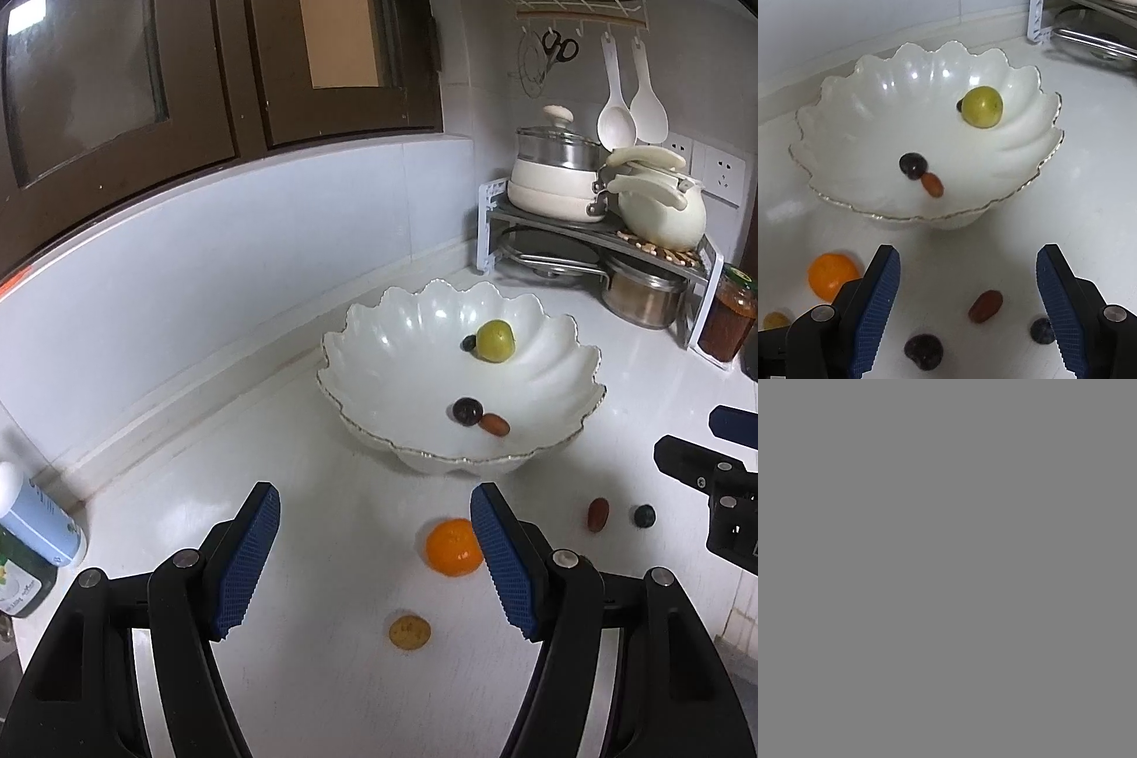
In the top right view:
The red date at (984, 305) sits 23.4 cm from the camera.
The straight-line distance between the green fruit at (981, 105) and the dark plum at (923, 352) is 25.9 cm.
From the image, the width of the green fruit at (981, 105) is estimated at 5.2 cm.
